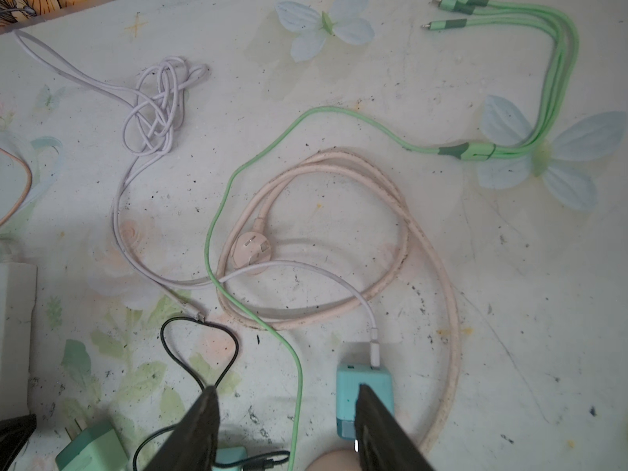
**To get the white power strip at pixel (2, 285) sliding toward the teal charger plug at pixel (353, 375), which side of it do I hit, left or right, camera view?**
left

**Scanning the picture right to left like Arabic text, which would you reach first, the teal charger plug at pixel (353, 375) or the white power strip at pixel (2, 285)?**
the teal charger plug

